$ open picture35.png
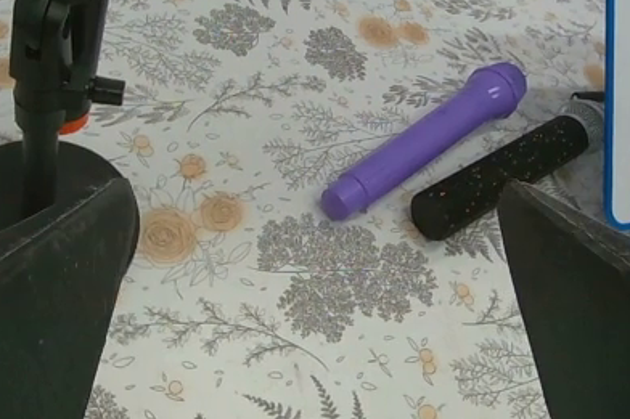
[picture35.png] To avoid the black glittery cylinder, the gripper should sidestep left.
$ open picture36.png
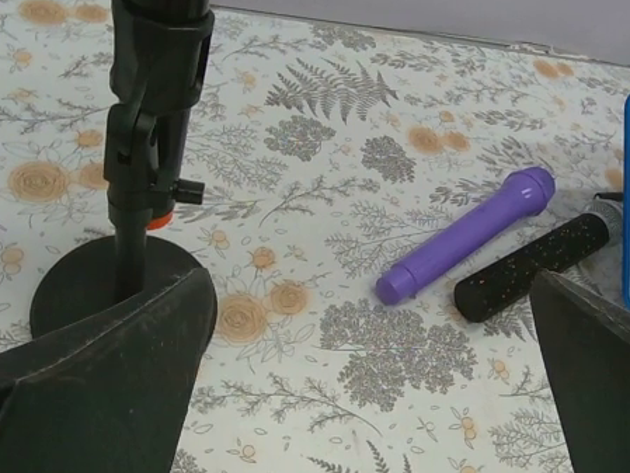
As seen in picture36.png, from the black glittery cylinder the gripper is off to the left.
